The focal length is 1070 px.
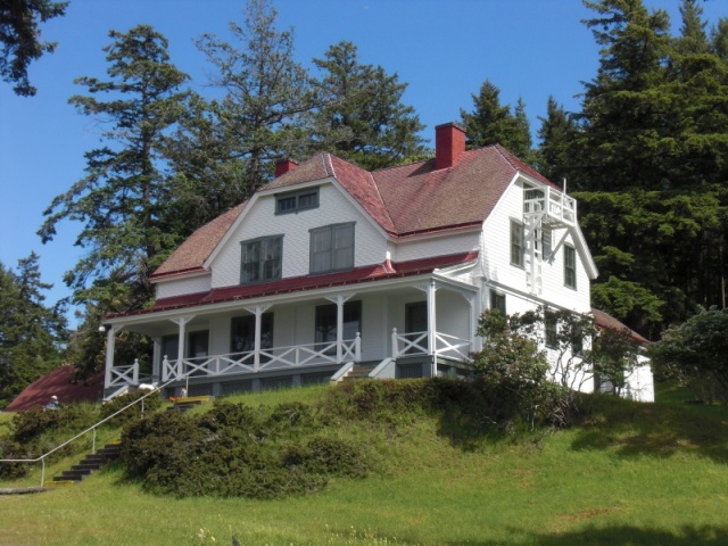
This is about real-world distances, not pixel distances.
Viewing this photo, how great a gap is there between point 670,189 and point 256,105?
19155 millimetres

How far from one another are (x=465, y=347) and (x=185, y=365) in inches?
380

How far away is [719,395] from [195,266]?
1771 cm

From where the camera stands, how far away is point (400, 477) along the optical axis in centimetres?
2236

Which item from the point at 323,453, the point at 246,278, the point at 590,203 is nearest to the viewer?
the point at 323,453

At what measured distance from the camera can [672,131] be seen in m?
44.7

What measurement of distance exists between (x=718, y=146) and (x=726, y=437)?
2225 cm

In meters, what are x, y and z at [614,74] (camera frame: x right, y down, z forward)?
(11.16, -8.83, 47.59)

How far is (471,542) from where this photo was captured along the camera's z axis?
55.6 feet

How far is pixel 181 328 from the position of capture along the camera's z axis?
108ft

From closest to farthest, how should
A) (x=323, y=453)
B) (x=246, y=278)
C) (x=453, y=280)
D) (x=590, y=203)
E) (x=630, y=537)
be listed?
(x=630, y=537) < (x=323, y=453) < (x=453, y=280) < (x=246, y=278) < (x=590, y=203)

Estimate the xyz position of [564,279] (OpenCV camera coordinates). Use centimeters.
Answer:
(668, 21, 3562)

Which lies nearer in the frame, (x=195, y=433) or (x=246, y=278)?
(x=195, y=433)

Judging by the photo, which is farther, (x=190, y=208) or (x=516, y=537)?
(x=190, y=208)

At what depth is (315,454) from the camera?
22.8m

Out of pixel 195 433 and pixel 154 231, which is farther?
pixel 154 231

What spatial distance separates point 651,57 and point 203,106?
19728mm

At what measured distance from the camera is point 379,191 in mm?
36125

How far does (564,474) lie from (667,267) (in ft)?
93.5

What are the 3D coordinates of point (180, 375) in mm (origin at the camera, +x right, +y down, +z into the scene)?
(-5634, 3157, 32812)

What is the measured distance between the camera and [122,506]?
20922 mm

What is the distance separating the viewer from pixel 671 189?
143 feet

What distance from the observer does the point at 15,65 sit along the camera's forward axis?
68.2ft
